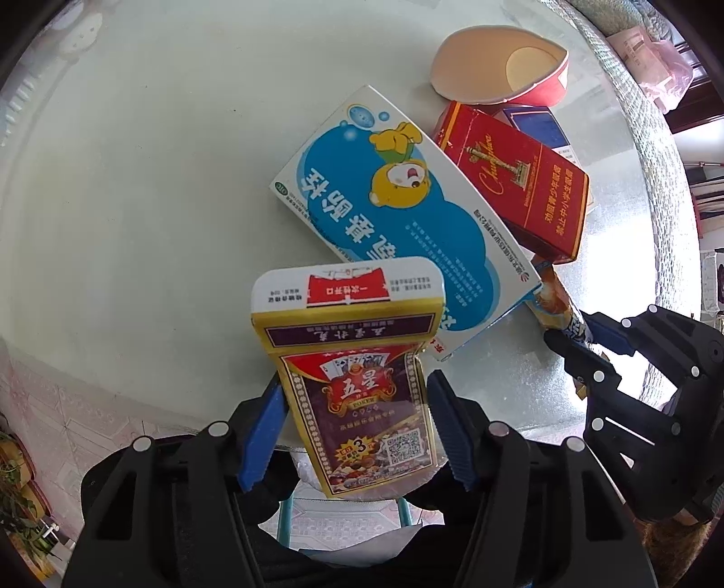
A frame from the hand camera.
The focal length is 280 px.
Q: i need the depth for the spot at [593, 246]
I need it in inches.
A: Approx. 6.5 in
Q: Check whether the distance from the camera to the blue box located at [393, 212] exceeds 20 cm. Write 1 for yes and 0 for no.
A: 0
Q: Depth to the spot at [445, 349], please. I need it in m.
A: Approx. 0.120 m
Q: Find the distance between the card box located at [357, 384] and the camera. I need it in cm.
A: Approx. 10.3 cm
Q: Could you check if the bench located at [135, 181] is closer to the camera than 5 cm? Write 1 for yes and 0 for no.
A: 0
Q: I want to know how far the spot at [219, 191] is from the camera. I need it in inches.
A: Approx. 4.6 in
